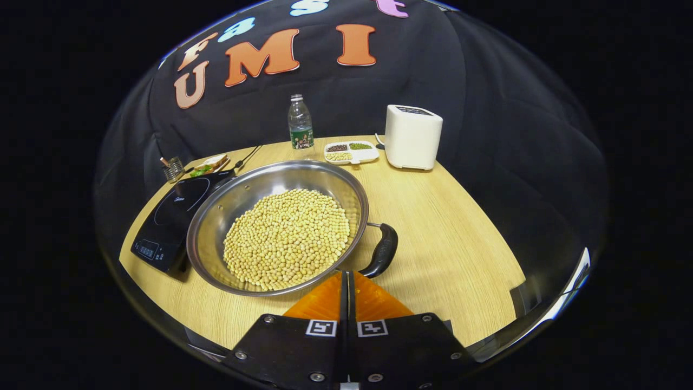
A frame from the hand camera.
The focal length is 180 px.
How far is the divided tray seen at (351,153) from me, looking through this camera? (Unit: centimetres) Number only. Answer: 45.7
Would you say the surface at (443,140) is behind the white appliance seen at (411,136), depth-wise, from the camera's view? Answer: yes
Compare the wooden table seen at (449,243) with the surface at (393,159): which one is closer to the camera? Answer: wooden table seen at (449,243)
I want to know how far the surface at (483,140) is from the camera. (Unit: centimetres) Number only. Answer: 54.3
